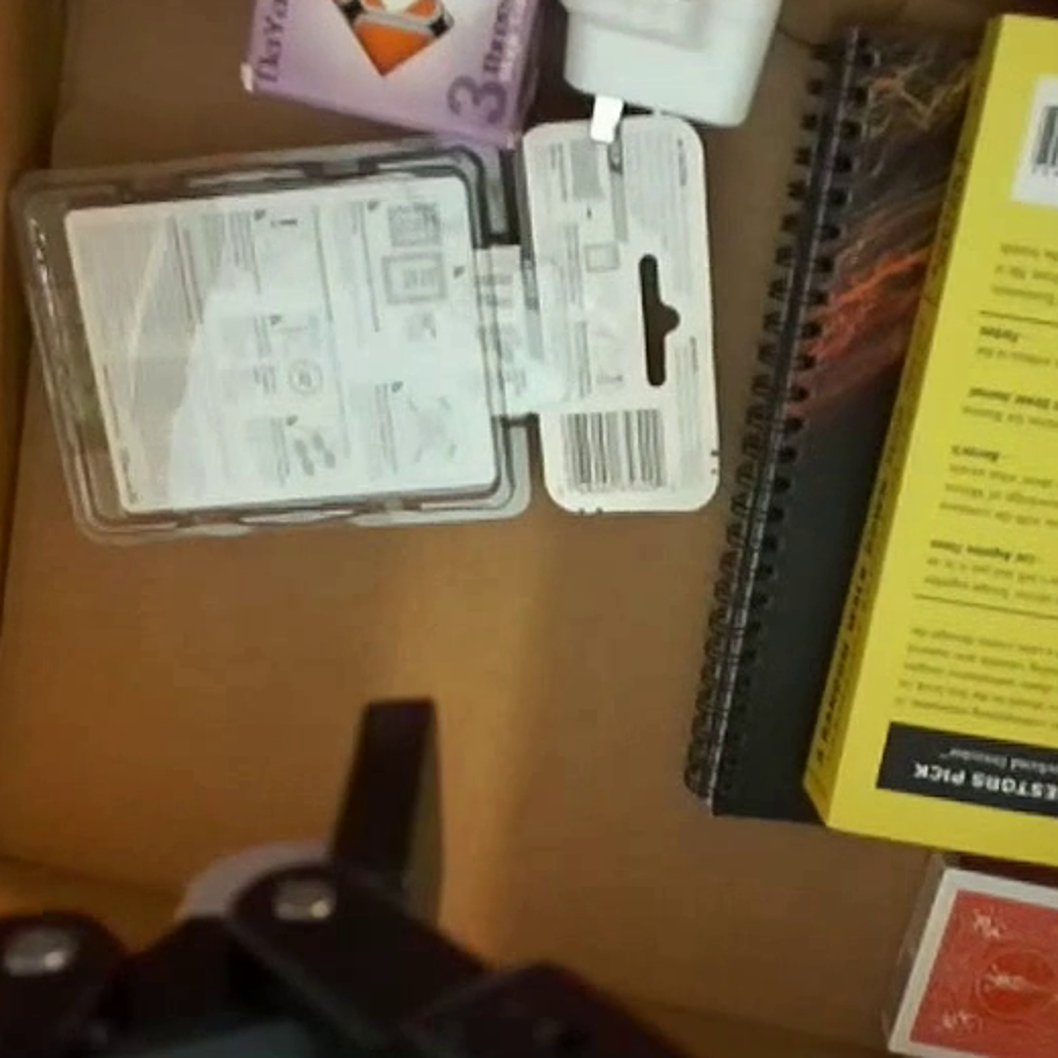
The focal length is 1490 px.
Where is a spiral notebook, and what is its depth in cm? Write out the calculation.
Pixel: (895, 86)
Opposite edges: (736, 813), (904, 34)
Apparent size = √((904 − 736)² + (813 − 34)²) = 797 px
Physical size ≈ 21.6 cm
Depth = focal length × physical size / apparent size = 1490 × 21.6 / 797 = 40.4 cm
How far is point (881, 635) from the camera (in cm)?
38.8
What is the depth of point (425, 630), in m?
0.435
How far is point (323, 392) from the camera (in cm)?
39.0
